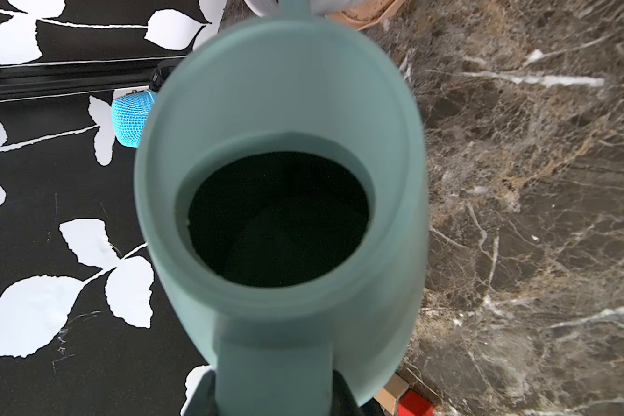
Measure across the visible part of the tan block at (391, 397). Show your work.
Physical size ≈ 4.1 cm
Edge pixels: (383, 407), (405, 382)
Size in the image = √((405 − 383)² + (407 − 382)²) = 33 px
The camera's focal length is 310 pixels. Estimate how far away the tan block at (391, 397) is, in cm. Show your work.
Distance from the camera = focal length × physical size / size in the image = 310 × 4.1 / 33 = 38.5 cm
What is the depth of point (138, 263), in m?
0.442
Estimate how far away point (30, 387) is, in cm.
34.7
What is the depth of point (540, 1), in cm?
20.8
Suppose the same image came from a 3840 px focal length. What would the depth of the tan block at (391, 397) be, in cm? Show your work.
Distance from the camera = focal length × physical size / size in the image = 3840 × 4.1 / 33 = 477.1 cm
